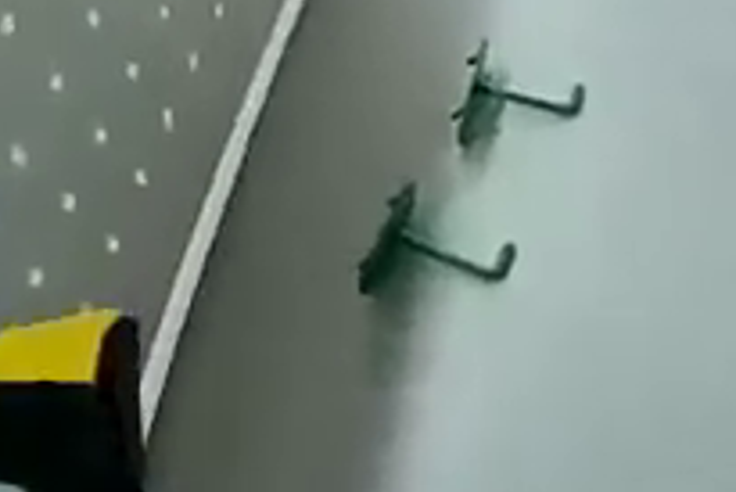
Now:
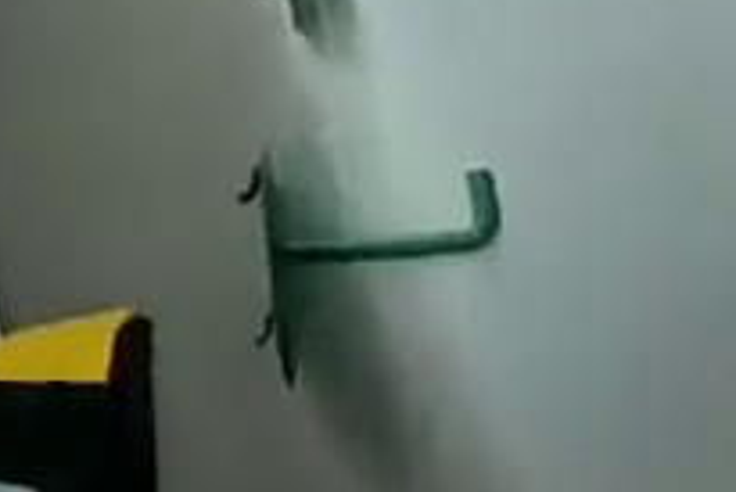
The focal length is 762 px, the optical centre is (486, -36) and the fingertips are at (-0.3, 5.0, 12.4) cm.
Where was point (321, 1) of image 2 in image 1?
[478, 135]
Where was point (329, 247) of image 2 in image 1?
[419, 242]
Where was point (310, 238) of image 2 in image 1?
[412, 232]
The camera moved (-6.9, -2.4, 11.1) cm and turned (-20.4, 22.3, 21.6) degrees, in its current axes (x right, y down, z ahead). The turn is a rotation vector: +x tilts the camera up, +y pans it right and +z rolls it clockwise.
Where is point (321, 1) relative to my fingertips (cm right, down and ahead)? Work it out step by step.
Same point in image 1: (478, 135)
Lens distortion: small
Without the rotation = (478, 135) rotated by (20.4, -22.3, -21.6) degrees = (188, -85)
Disparity in x = 188 - 321 = -133 px
Pixels from centre = 188 - 486 = -298 px
Depth = (focal length * move right - pixels from centre * move ahead) / disparity = (762 * (-6.9) - (-298) * 11.1) / (-133) = (-5257.8 - (-3307.8)) / (-133) = -1950 / (-133) = 14.7 cm
Right of the camera = (x - centre x) * depth / focal length = (321 - 486) * 14.7 / 762 = -3.2 cm
Down from the camera = (y - centre y) * depth / focal length = (1 - (-36)) * 14.7 / 762 = 0.7 cm
From the fingertips = (right, down, depth) - fingertips = (-3.2, 0.7, 14.7) - (-0.3, 5.0, 12.4) = (-2.9, -4.3, 2.3) cm
Between the fingers? no
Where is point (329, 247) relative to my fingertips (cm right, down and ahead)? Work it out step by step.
Same point in image 1: (419, 242)
Lens distortion: significant, but it mostly cancels in the depth
Without the rotation = (419, 242) rotated by (20.4, -22.3, -21.6) degrees = (178, 36)
Disparity in y = 36 - 247 = -211 px
Pixels from centre = 36 - (-36) = 72 px
Depth = (focal length * move down - pixels from centre * move ahead) / disparity = (762 * (-2.4) - 72 * 11.1) / (-211) = (-1828.8 - 799.2) / (-211) = -2628 / (-211) = 12.5 cm
Right of the camera ≈ -2.8 cm
Down from the camera ≈ 5.0 cm
From the fingertips = (right, down, depth) - fingertips = (-2.8, 5.0, 12.5) - (-0.3, 5.0, 12.4) = (-2.5, 0.0, 0.1) cm
Between the fingers? maybe
